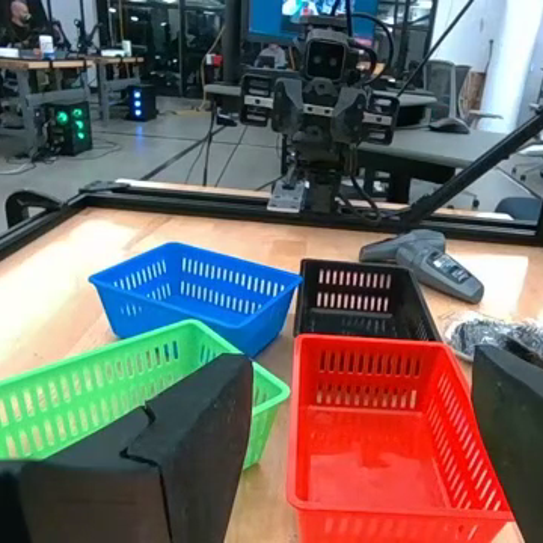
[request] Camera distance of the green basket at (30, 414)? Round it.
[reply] It's roughly 29 centimetres from the lens.
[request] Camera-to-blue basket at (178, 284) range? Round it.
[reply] It's about 51 centimetres away.
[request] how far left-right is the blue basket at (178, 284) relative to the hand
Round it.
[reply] Probably 15 centimetres left.
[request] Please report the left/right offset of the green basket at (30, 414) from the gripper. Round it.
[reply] Roughly 18 centimetres left for the green basket at (30, 414).
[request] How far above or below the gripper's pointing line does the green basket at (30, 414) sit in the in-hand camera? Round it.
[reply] 12 centimetres down.
